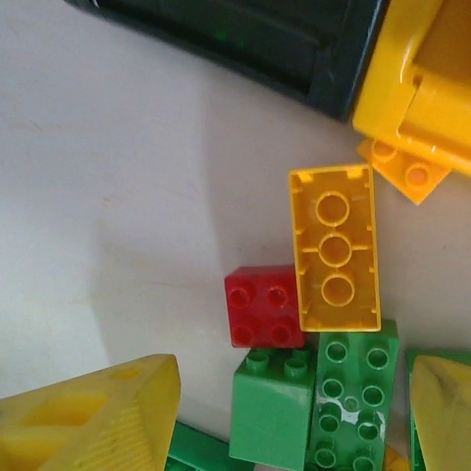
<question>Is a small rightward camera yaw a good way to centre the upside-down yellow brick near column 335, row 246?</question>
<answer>Yes.</answer>
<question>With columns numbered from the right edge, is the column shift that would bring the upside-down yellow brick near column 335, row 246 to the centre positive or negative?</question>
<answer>Positive.</answer>
